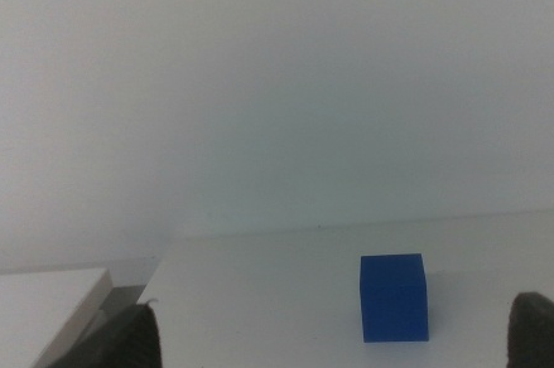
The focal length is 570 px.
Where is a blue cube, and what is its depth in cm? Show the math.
Position in the image: (393, 274)
Edges: (391, 255), (395, 340)
Size in the image = √((395 − 391)² + (340 − 255)²) = 85 px
Actual size ≈ 6.8 cm
Depth = focal length × actual size / size in the image = 570 × 6.8 / 85 = 45.6 cm
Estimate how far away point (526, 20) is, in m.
0.55
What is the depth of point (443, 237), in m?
0.60
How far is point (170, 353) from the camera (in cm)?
46.6
